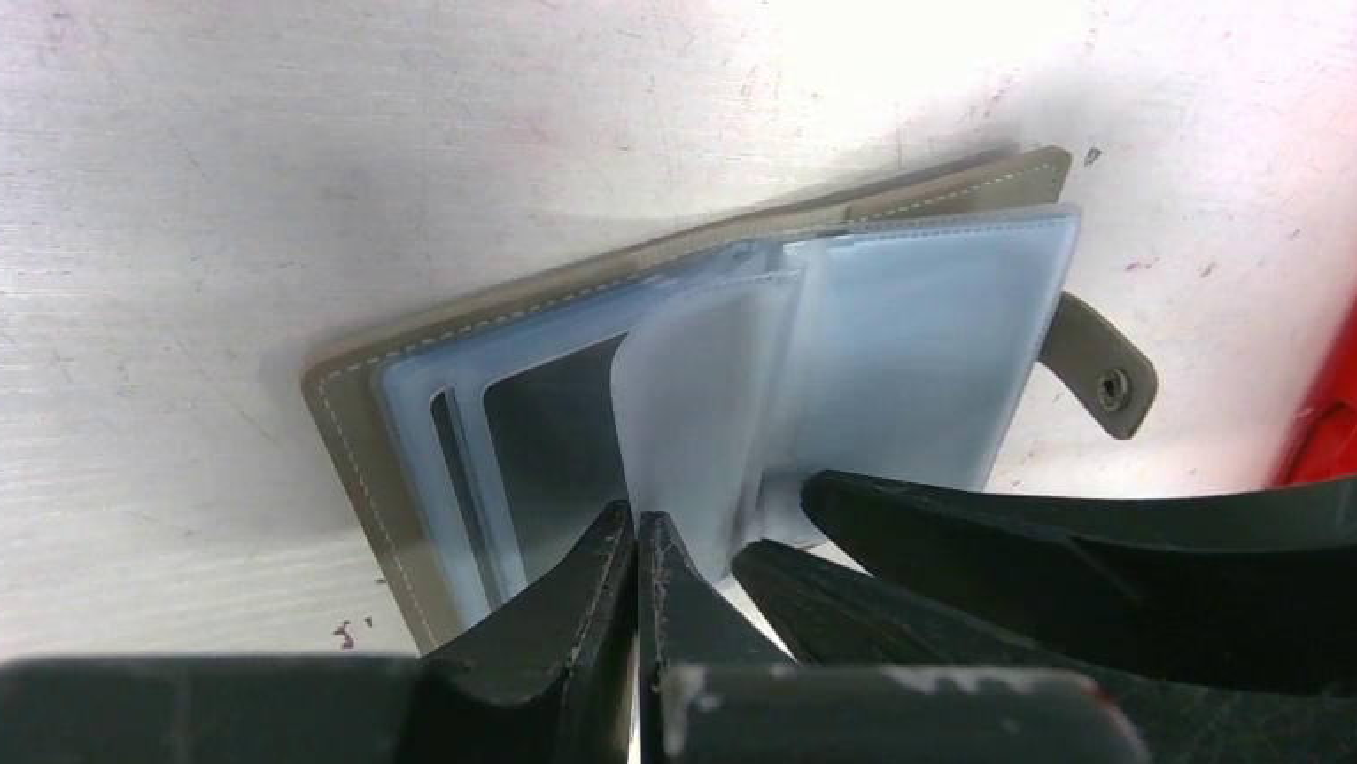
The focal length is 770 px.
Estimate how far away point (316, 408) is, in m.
0.126
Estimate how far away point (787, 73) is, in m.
0.130
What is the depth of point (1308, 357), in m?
0.331
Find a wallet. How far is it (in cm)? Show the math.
Pixel: (808, 337)
Edges: (359, 517), (1062, 283)
Size in the image = √((1062 - 359)² + (517 - 283)²) = 741 px
Real size ≈ 14.9 cm
Depth = focal length · real size / size in the image = 770 · 14.9 / 741 = 15.5 cm
